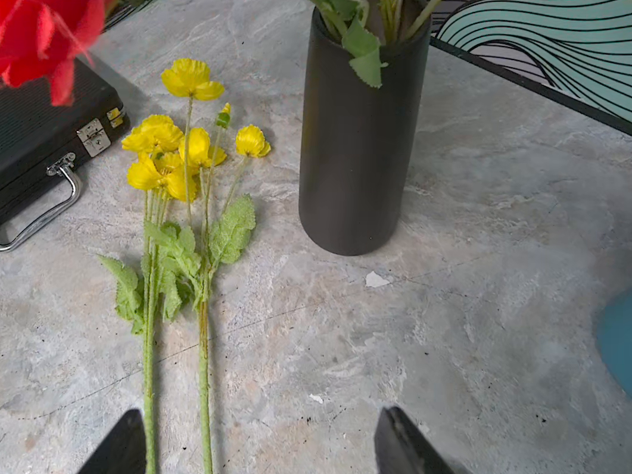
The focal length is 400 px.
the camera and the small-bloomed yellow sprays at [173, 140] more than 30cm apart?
Yep
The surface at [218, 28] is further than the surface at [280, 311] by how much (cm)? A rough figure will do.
21cm
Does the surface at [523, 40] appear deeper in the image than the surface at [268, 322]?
Yep
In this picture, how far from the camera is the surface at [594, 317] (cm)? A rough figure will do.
39cm
